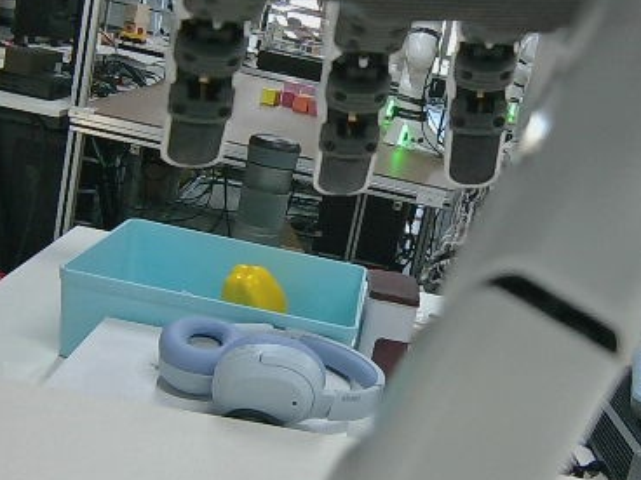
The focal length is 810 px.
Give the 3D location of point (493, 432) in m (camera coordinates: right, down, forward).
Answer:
(0.016, 0.018, 0.072)

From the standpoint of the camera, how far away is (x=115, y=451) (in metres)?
0.602

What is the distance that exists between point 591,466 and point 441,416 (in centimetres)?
88.4

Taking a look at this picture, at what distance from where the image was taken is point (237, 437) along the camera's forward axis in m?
0.649

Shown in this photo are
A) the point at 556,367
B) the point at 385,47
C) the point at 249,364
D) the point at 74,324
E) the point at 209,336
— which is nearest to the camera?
the point at 556,367

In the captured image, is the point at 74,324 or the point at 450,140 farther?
the point at 74,324

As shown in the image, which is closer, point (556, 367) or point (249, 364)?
point (556, 367)

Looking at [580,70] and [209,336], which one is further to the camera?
[209,336]

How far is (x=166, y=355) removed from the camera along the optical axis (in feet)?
2.405

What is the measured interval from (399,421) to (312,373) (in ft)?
2.034

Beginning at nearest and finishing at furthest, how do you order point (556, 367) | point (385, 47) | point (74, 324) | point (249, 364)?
point (556, 367)
point (385, 47)
point (249, 364)
point (74, 324)

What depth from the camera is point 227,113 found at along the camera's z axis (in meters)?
0.215

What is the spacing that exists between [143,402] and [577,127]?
68.5 centimetres

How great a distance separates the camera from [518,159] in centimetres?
7.8

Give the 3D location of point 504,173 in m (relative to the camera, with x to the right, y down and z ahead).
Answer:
(0.019, -0.007, 0.080)

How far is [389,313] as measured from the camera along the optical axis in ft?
2.997

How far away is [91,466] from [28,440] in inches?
2.12

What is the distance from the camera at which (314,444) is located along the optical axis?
26.01 inches

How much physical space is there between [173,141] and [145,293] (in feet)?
2.188

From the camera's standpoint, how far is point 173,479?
0.582 m

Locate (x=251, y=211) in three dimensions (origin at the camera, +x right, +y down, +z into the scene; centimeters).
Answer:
(-9.9, -4.2, 119.4)

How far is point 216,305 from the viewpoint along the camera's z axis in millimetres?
861

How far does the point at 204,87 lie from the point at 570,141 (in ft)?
0.459
